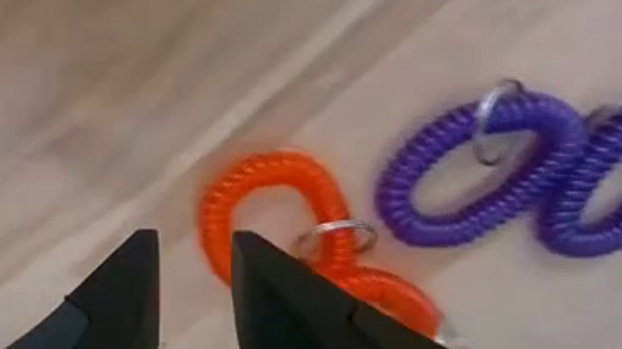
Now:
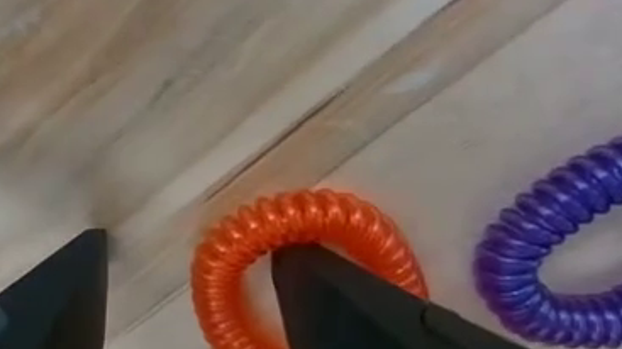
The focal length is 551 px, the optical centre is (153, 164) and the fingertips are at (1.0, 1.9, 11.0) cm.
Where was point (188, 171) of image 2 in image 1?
[191, 146]
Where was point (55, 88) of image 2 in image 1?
[99, 98]
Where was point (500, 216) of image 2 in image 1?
[387, 164]
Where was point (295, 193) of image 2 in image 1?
[262, 153]
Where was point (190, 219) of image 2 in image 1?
[193, 178]
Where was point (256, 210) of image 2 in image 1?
[239, 168]
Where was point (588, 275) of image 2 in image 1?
[442, 199]
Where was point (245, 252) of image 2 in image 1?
[233, 197]
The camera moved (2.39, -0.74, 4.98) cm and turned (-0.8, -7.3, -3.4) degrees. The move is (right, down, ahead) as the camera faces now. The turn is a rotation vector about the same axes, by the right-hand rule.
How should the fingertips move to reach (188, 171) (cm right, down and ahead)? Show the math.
In image 1: (191, 146)
Lens distortion: small
Without the rotation = (191, 146) rotated by (0.8, 7.3, 3.4) degrees = (264, 142)
Parallax in x = 264 − 188 = 76 px
Pixels from centre = 264 − 153 = 111 px
Depth = (focal length × move right − pixels from centre × move ahead) ÷ parallax = (551 × 2.39 − 111 × 4.98) ÷ 76 = (1316.89 − 552.78) ÷ 76 = 764.11 ÷ 76 = 10.1 cm
Right of the camera = (x − centre x) × depth ÷ focal length = (188 − 153) × 10.1 ÷ 551 = 0.6 cm
Down from the camera = (y − centre y) × depth ÷ focal length = (171 − 164) × 10.1 ÷ 551 = 0.1 cm
Offset = (right, down, depth) − fingertips = (0.6, 0.1, 10.1) − (1.0, 1.9, 11.0) = (-0.4, -1.8, -0.9) cm
Would closing now pinch that exact spot? no
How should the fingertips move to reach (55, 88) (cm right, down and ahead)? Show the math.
In image 1: (99, 98)
Lens distortion: small
Without the rotation = (99, 98) rotated by (0.8, 7.3, 3.4) degrees = (174, 89)
Parallax in x = 174 − 55 = 119 px
Pixels from centre = 174 − 153 = 21 px
Depth = (focal length × move right − pixels from centre × move ahead) ÷ parallax = (551 × 2.39 − 21 × 4.98) ÷ 119 = (1316.89 − 104.58) ÷ 119 = 1212.31 ÷ 119 = 10.2 cm
Right of the camera = (x − centre x) × depth ÷ focal length = (55 − 153) × 10.2 ÷ 551 = -1.8 cm
Down from the camera = (y − centre y) × depth ÷ focal length = (88 − 164) × 10.2 ÷ 551 = -1.4 cm
Offset = (right, down, depth) − fingertips = (-1.8, -1.4, 10.2) − (1.0, 1.9, 11.0) = (-2.8, -3.3, -0.8) cm
Would closing now pinch that exact spot? no
